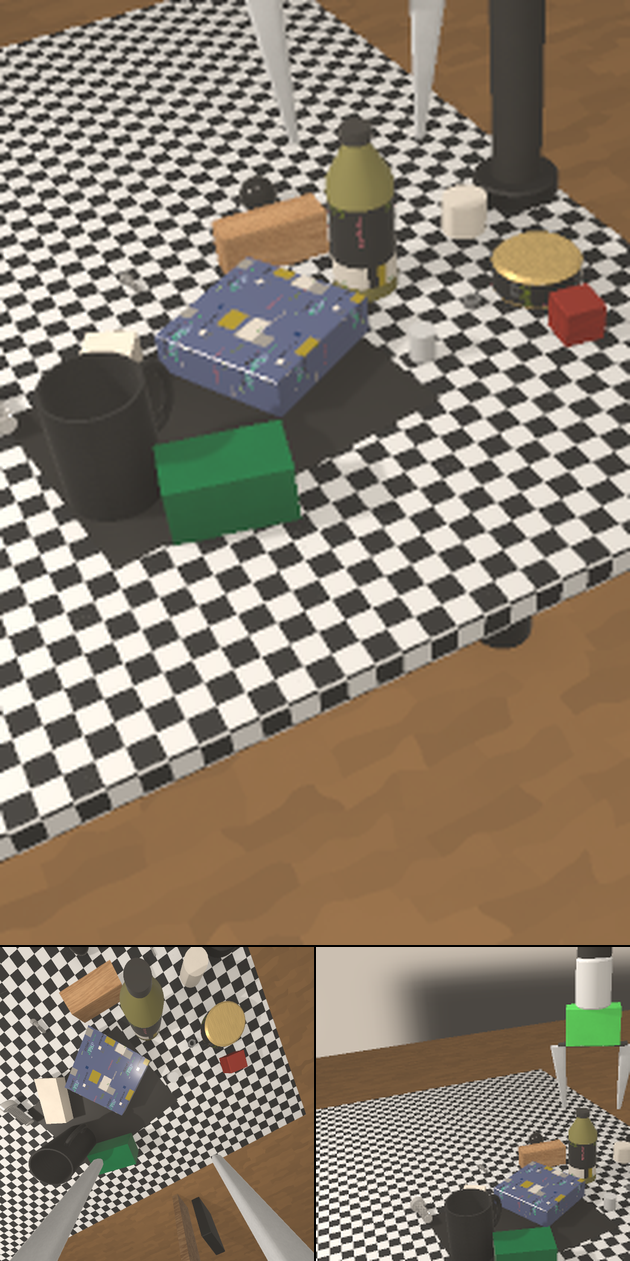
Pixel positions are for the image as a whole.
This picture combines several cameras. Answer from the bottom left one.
Looking at the image, is the block at [115, 1152] situated on the gripper's left or right?
(A) right
(B) left
(B)
Distance, please: fingertips to the box at [106, 1071].
(A) 14.5 centimeters
(B) 40.0 centimeters
(C) 66.4 centimeters
(D) 24.1 centimeters
(D)
Q: in the gripper frame, how should the end effector translate to align with the bottle?
(A) left by 1.7 centimeters, down by 14.4 centimeters
(B) left by 1.7 centimeters, up by 14.4 centimeters
(B)
If the end effector should aim straight at the nut, what in-plane move is needed?
(A) right by 9.0 centimeters, down by 11.2 centimeters
(B) left by 9.0 centimeters, down by 11.2 centimeters
(C) left by 9.0 centimeters, up by 11.2 centimeters
(D) right by 9.0 centimeters, up by 11.2 centimeters
(D)
Would you say the cube at [233, 1062] is left or right of the gripper?
(A) left
(B) right
(B)
Relative to the gripper's current aim, how far over and up or down is the can at [223, 1025]?
(A) left by 14.0 centimeters, up by 14.4 centimeters
(B) right by 14.0 centimeters, down by 14.4 centimeters
(C) right by 14.0 centimeters, up by 14.4 centimeters
(D) left by 14.0 centimeters, down by 14.4 centimeters
(C)
Quick check: fingertips to the cap, along the approach axis, how far?
(A) 32.5 centimeters
(B) 22.2 centimeters
(C) 15.1 centimeters
(D) 47.7 centimeters
(B)
